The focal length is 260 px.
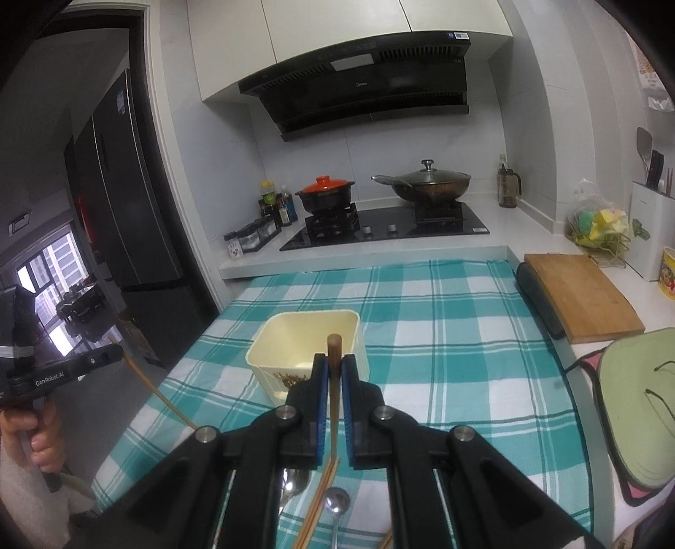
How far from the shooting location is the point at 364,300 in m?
0.652

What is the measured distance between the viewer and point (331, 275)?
80.0 centimetres

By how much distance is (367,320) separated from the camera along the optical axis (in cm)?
57.8

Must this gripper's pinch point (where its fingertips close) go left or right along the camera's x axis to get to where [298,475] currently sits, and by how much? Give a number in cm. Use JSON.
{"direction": "left", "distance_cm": 4.7}

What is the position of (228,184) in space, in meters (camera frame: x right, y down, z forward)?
(-0.458, -0.472, 1.004)

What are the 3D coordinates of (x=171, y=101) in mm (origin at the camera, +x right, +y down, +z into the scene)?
(-608, -713, 630)

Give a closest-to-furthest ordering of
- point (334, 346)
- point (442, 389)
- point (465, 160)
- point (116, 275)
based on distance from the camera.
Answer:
point (334, 346)
point (442, 389)
point (465, 160)
point (116, 275)

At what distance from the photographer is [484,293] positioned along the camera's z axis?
0.553 m

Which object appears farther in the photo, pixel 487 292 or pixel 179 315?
pixel 179 315

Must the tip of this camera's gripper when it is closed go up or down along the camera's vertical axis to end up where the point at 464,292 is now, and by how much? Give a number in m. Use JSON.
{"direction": "up", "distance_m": 0.035}

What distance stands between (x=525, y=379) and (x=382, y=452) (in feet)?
1.366

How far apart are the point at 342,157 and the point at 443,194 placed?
59.0 centimetres

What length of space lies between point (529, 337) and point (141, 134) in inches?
52.48

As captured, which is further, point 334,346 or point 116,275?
point 116,275

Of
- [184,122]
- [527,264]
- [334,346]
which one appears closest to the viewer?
[334,346]

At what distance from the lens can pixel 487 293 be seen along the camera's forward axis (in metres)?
0.551

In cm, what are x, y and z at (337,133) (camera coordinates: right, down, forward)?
(2.1, -76.6, 108.9)

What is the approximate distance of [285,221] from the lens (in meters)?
1.275

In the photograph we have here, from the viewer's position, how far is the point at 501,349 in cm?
40.2

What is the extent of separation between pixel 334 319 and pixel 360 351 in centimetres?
7.3

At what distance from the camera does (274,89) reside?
2.683 feet

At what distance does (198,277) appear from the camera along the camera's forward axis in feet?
3.044

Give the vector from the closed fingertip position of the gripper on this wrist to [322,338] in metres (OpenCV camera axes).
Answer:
(-0.019, 0.044, 0.319)

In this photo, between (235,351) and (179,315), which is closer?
(235,351)

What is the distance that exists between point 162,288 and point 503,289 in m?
1.362

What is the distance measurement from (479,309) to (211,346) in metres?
0.661

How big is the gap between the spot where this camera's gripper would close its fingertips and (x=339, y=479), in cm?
26.8
